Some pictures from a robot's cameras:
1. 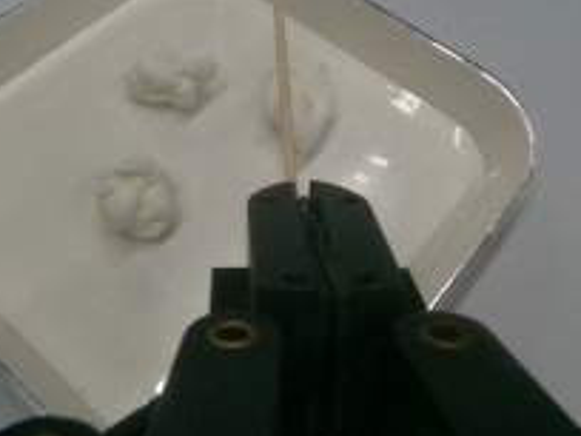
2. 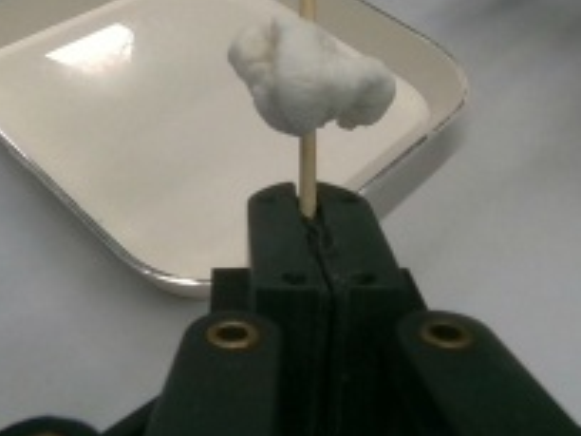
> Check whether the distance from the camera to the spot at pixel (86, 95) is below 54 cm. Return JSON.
{"result": true}
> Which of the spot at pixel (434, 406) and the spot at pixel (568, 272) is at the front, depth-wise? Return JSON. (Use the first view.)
{"result": "spot at pixel (434, 406)"}
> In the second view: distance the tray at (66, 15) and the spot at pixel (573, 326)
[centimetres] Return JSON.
{"result_cm": 21.3}
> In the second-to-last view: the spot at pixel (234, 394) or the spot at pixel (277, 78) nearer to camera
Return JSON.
{"result": "spot at pixel (234, 394)"}
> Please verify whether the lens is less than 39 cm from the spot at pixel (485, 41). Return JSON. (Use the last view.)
{"result": true}
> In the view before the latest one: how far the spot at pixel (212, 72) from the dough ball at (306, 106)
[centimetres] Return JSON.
{"result_cm": 3.1}
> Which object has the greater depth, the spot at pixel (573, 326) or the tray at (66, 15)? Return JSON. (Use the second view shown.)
{"result": "tray at (66, 15)"}
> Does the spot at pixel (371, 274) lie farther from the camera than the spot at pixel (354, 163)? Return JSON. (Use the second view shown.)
{"result": false}
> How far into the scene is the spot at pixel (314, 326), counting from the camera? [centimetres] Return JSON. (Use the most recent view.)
{"result_cm": 8.1}
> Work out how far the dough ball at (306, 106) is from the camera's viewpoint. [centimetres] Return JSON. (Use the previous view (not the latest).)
{"result_cm": 18.2}
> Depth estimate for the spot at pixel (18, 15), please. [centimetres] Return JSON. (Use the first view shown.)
{"result_cm": 18.2}
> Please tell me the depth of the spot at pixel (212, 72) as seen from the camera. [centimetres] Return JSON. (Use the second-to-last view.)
{"result_cm": 18.6}
